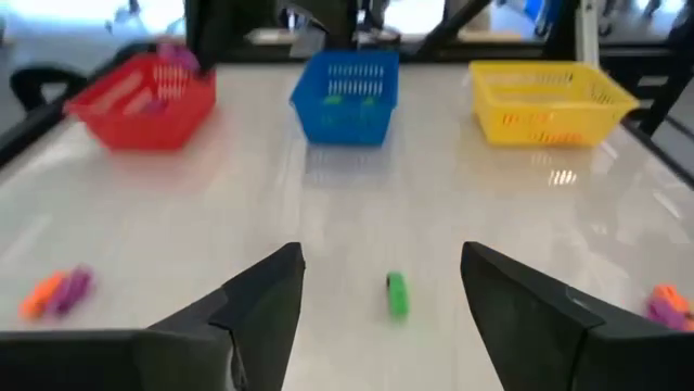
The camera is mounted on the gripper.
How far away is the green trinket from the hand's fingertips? 15.4 centimetres.
